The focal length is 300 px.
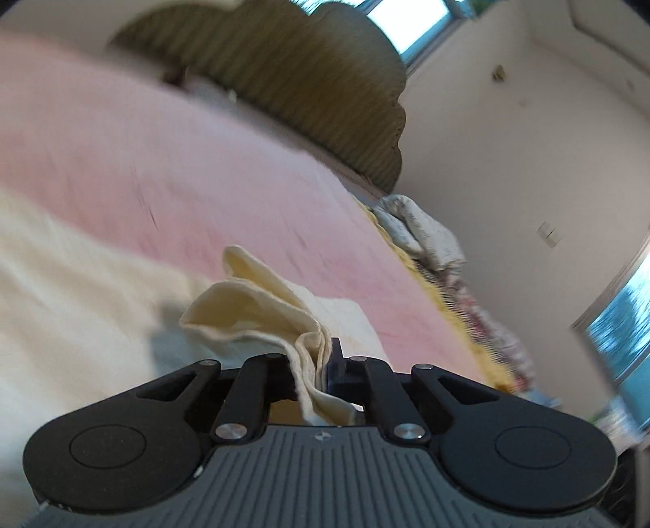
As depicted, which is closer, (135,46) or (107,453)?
(107,453)

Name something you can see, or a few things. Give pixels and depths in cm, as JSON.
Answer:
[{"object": "cream pants", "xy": [81, 300], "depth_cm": 12.2}, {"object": "pink bedspread", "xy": [202, 171], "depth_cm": 32.7}, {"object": "padded olive headboard", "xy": [305, 81], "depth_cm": 128.0}, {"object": "crumpled white blanket", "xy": [422, 231], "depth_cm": 100.7}]

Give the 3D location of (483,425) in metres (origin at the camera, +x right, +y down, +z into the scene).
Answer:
(0.038, 0.036, 0.058)

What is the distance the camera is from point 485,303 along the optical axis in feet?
5.610

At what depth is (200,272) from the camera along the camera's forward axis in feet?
0.689

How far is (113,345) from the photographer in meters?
0.123

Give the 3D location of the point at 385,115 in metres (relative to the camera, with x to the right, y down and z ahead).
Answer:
(0.382, -0.947, 1.635)

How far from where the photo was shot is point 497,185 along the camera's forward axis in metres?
1.761

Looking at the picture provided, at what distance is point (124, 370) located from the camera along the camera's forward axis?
0.390 ft

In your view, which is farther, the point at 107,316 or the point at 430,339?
the point at 430,339

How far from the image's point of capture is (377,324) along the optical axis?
0.360 metres

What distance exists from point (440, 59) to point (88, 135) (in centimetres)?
203.3

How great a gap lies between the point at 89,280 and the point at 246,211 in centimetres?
21.5

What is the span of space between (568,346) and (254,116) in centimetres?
206.9

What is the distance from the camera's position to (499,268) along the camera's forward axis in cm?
169.3

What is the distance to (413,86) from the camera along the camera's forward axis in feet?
5.226

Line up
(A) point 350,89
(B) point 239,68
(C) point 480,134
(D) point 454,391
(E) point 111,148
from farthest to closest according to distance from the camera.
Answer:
(C) point 480,134, (A) point 350,89, (B) point 239,68, (E) point 111,148, (D) point 454,391

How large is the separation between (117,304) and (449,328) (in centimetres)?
60.1
